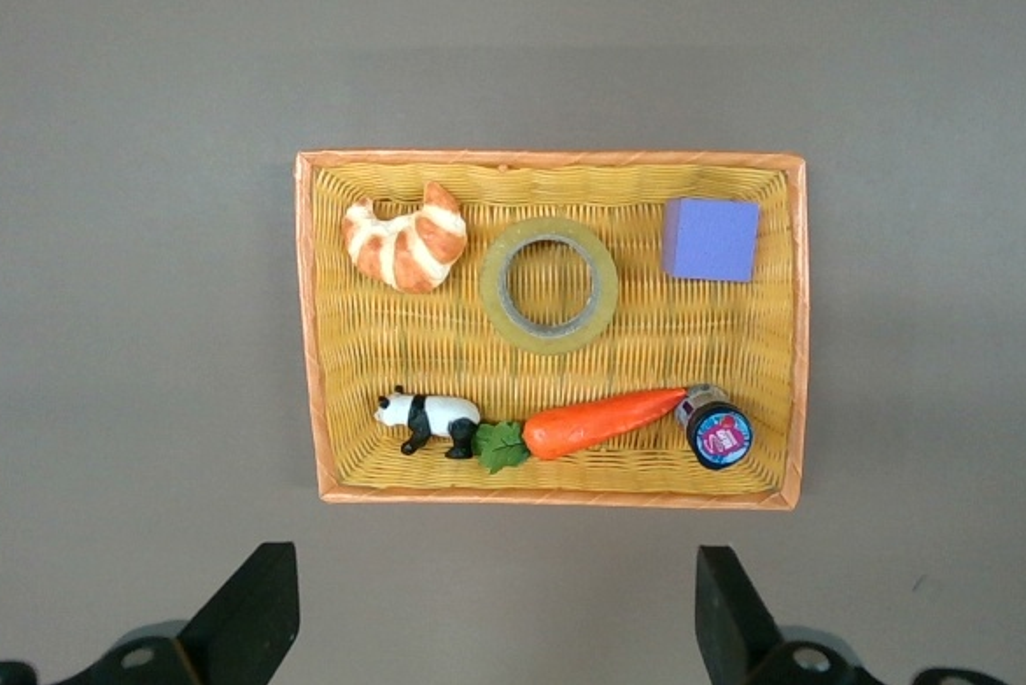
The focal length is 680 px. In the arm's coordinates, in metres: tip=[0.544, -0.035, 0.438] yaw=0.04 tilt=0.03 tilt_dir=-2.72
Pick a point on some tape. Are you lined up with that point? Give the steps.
Tape: pixel (540, 338)
Where the gripper would land: (540, 352)
Error right in the image ~ 0.001 m
Error up in the image ~ 0.016 m
Image right, in the arm's axes = (cos(yaw), sin(yaw)) = (cos(0.04), sin(0.04)) = (0.999, 0.040)
Image up, in the arm's axes = (-sin(yaw), cos(yaw)) = (-0.040, 0.999)
Move = error right * image right + error up * image up = 0.001 * (0.999, 0.040) + 0.016 * (-0.040, 0.999) = (0.000, 0.016) m
New position = tip + move = (0.544, -0.035) + (0.000, 0.016) = (0.544, -0.019) m
Length of the move = sqrt(0.000**2 + 0.016**2) = 0.016 m
Lined up (within 0.02 m)? 0.016 < 0.02, so yes
